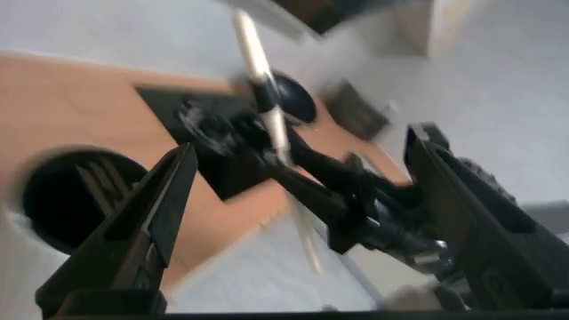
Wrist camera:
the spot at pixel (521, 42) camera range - 1.5 meters.
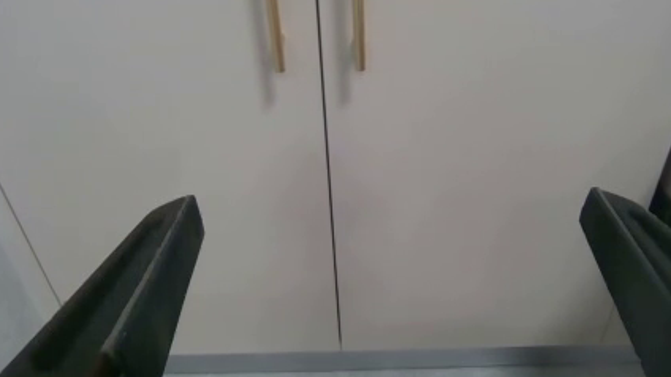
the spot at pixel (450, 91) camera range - 0.6 meters.
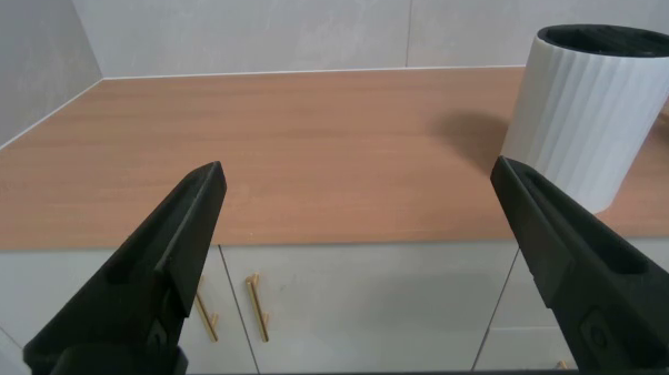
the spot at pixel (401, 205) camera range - 0.5 meters.
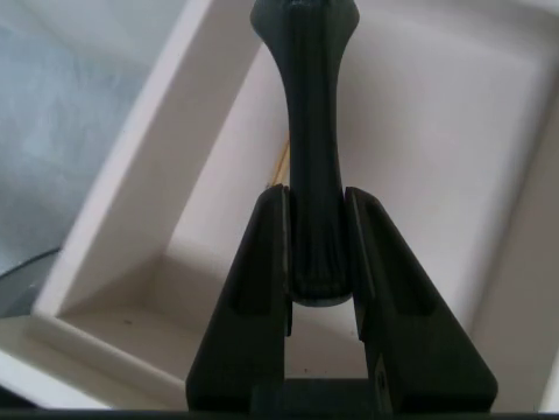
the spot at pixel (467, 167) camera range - 0.4 meters.
